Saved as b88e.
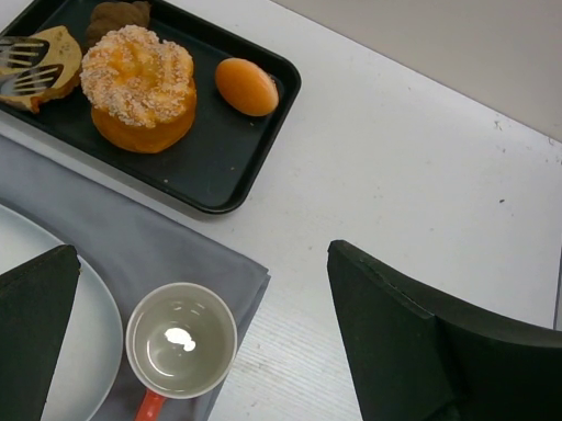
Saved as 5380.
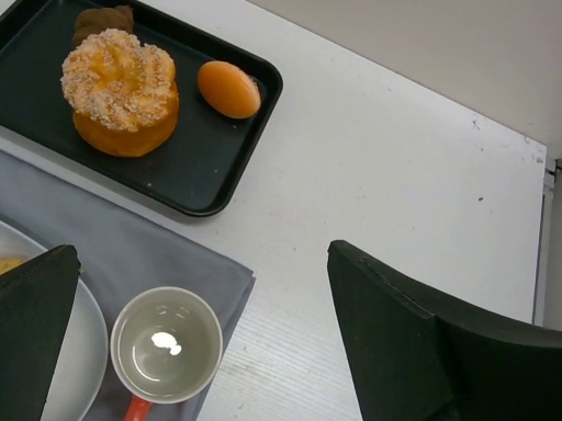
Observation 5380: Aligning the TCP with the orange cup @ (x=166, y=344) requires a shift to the left.
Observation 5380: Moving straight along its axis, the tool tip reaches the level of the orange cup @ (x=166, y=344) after 53 millimetres.
